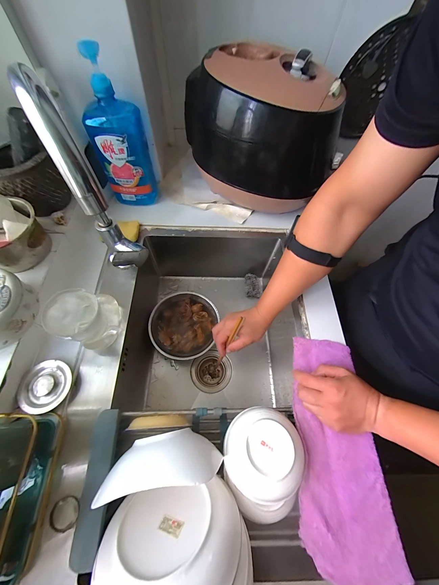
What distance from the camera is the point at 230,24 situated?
56.5cm

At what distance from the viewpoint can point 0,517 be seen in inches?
11.08

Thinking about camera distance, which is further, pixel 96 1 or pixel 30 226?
pixel 30 226

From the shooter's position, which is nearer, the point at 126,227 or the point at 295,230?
the point at 295,230

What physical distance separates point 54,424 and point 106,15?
0.617m

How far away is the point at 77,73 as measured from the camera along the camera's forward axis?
19.24 inches

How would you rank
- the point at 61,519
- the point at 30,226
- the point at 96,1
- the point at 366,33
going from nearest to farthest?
the point at 96,1, the point at 61,519, the point at 30,226, the point at 366,33

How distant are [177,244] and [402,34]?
71.8cm

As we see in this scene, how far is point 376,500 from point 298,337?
10.42 inches

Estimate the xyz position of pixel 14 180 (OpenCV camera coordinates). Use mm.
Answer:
(-374, -204, 408)

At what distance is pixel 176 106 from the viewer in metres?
0.819

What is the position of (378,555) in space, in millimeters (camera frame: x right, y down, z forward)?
(223, 368, 313)

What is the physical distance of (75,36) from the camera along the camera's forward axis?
373 millimetres

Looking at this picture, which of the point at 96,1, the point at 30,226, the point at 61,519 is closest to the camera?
the point at 96,1

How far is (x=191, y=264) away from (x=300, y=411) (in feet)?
1.531

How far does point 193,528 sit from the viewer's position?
0.972ft

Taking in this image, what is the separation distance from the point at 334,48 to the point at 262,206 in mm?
405

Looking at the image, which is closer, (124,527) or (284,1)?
(124,527)

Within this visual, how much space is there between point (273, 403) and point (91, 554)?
41.5 cm

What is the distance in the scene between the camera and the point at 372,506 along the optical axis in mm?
335

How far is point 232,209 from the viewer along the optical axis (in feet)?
1.985

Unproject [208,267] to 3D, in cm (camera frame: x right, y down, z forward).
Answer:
(-3.4, -7.7, 69.2)

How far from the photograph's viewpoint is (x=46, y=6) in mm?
325
